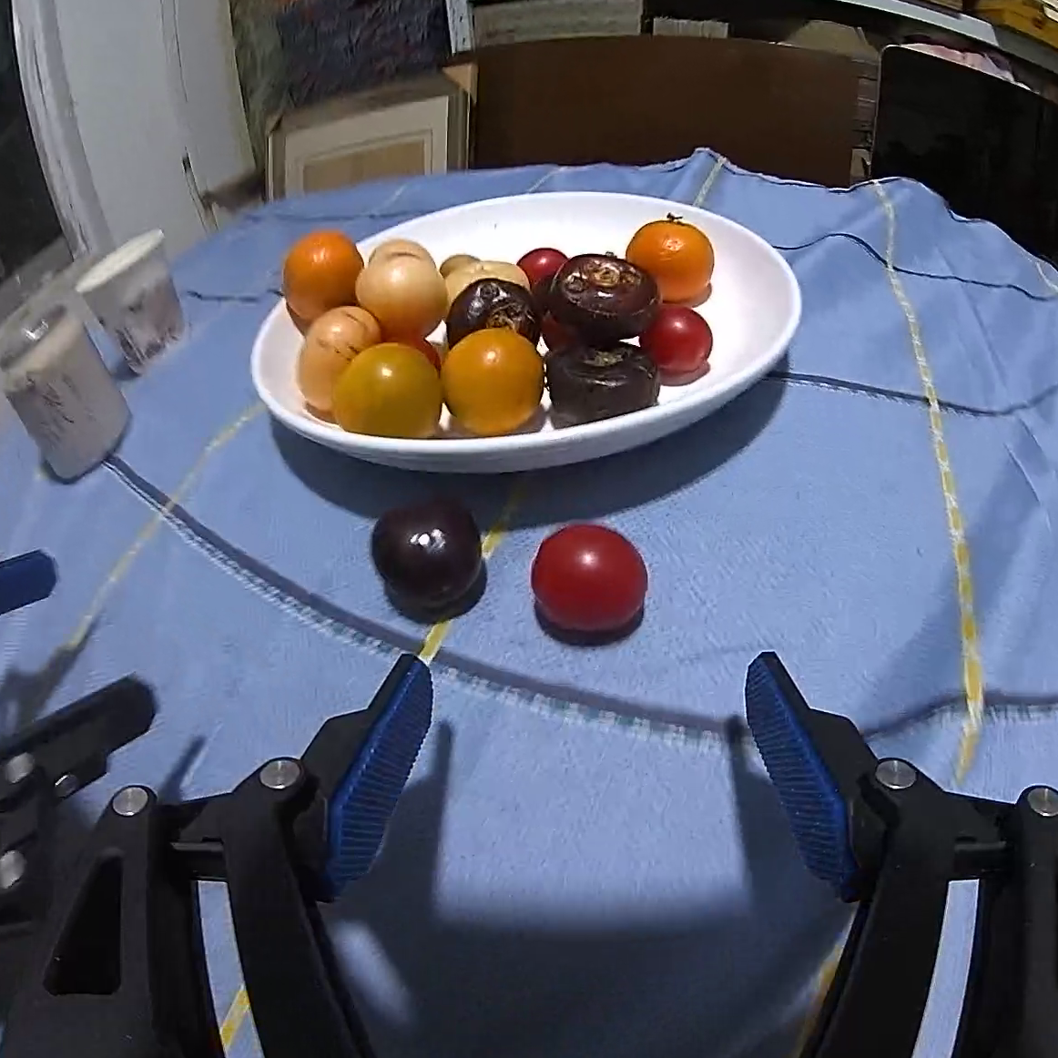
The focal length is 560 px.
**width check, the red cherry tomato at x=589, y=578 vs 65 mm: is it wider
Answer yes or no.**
no

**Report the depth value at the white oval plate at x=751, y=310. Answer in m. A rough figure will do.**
0.24 m

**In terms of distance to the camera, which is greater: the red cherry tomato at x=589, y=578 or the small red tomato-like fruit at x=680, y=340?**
the small red tomato-like fruit

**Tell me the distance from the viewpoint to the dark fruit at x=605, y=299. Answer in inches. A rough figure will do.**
8 in

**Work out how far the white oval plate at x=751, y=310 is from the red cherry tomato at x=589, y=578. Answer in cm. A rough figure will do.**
17 cm

